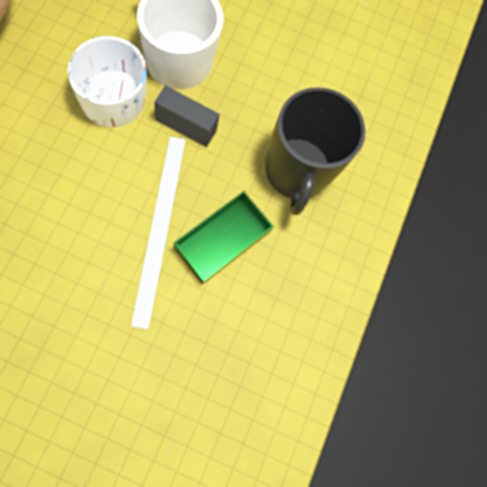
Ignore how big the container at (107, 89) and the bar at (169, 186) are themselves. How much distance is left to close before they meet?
45 millimeters
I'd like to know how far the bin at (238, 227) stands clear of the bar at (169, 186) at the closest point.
10 millimeters
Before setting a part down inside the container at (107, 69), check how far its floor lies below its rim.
54 millimeters
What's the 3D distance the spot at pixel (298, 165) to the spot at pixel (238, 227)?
104 millimeters
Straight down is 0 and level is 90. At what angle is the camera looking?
17°
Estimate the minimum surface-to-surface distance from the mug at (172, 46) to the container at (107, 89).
10 millimeters
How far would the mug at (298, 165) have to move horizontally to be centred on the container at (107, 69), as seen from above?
222 millimeters
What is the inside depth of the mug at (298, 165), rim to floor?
94 millimeters
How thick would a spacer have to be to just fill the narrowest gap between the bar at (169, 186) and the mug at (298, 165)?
92 millimeters
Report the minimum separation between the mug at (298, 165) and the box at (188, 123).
59 millimeters
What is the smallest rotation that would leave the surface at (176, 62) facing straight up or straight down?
87°
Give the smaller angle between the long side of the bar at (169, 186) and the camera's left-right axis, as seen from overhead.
82°
